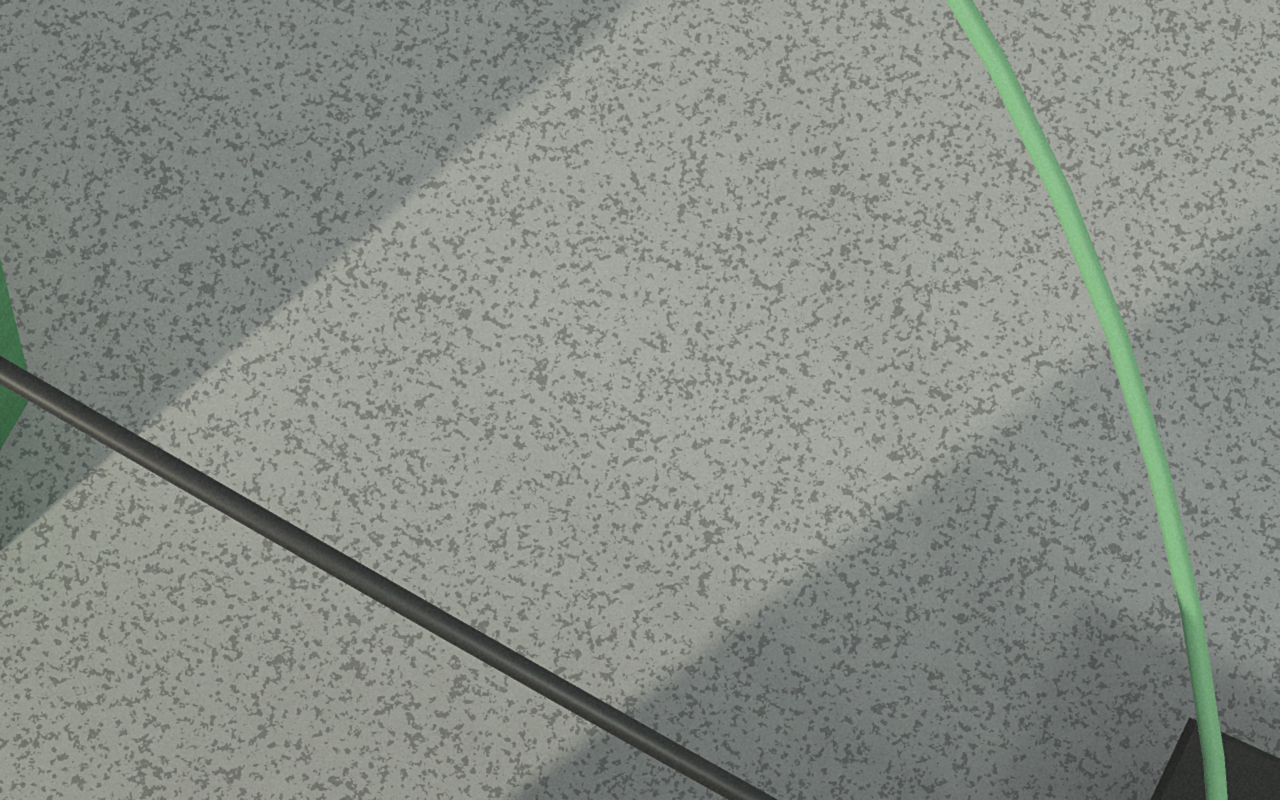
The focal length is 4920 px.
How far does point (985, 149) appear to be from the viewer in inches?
42.79

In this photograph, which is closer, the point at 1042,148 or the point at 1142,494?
the point at 1042,148

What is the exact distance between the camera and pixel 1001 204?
108.1 cm

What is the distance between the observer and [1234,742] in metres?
0.990

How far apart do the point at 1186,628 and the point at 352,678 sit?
0.655ft

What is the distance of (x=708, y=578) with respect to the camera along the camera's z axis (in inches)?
41.14

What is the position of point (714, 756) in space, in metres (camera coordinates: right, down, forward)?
(0.016, 0.075, 1.029)

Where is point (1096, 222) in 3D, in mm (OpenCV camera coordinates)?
(100, -39, 1080)

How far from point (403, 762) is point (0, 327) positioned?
123 millimetres

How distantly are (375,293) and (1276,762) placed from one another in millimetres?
224

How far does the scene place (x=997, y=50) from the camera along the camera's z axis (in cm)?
85.2

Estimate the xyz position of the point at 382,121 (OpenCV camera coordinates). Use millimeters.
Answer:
(-57, -62, 1087)

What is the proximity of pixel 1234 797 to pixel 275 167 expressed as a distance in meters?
0.257

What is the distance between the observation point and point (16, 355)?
1.034 m

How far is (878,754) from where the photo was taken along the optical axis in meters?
1.029

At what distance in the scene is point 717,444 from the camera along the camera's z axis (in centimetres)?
105.7

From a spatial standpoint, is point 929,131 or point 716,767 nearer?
point 716,767

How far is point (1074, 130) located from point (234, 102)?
0.610 ft

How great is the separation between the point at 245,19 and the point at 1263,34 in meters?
0.227

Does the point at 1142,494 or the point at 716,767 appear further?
the point at 1142,494

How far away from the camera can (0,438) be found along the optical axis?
1049 mm
